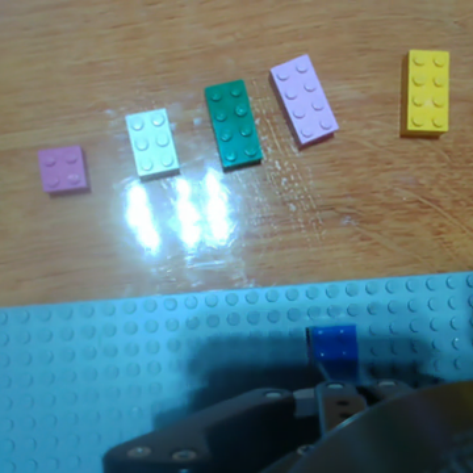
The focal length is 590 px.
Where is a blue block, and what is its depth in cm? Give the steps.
Location: (331, 344)
Opposite edges: (309, 354), (358, 354)
Apparent size = 358 - 309 = 49 px
True size: about 1.8 cm
Distance from the camera = focal length * true size / apparent size = 590 * 1.8 / 49 = 21.7 cm
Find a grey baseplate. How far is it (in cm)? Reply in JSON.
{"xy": [72, 368], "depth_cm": 22.6}
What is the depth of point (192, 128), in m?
0.24
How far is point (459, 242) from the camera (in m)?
0.24
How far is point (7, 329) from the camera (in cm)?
22.6
